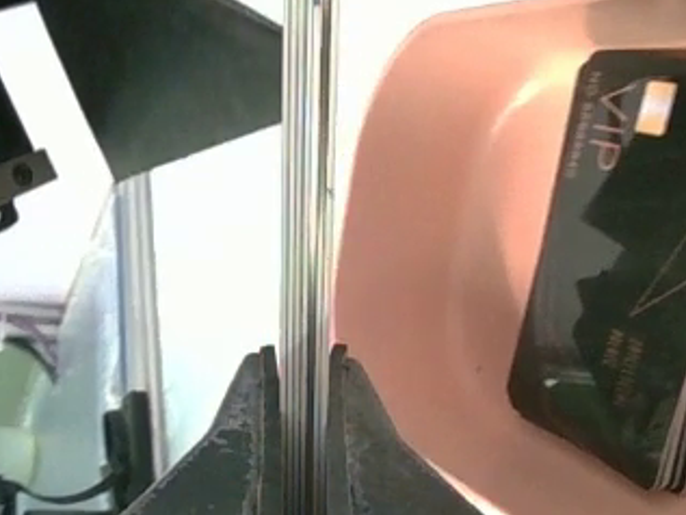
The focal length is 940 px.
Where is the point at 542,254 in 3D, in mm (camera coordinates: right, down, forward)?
(48, -1, 225)

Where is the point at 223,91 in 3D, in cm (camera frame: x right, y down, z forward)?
(-2.7, -3.7, 20.9)

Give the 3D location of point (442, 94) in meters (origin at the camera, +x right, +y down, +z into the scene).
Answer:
(0.026, -0.042, 0.243)

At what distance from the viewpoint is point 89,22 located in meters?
0.225

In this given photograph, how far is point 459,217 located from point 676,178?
3.04 inches

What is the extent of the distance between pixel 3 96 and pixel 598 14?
0.147 metres

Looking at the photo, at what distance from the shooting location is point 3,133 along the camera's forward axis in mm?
235

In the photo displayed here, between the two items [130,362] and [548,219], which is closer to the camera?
[548,219]

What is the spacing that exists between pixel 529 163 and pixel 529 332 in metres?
0.045

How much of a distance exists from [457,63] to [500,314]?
0.066m

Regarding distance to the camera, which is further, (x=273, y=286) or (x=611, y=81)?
(x=273, y=286)

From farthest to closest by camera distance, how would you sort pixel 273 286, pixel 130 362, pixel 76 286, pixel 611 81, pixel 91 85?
1. pixel 76 286
2. pixel 130 362
3. pixel 273 286
4. pixel 91 85
5. pixel 611 81

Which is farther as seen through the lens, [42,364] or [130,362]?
[42,364]

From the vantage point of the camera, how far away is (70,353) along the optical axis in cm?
81.1

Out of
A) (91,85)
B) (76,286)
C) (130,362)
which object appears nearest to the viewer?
(91,85)

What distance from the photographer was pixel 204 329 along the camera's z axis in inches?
19.30

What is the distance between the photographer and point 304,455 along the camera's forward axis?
0.099 metres

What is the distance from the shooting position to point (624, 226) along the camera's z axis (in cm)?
20.1

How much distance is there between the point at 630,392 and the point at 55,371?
2.430 ft

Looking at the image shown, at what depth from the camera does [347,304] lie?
0.247 m

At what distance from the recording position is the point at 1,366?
0.905 m

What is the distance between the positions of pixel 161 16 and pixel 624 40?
101 mm

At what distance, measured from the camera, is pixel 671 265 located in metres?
0.188
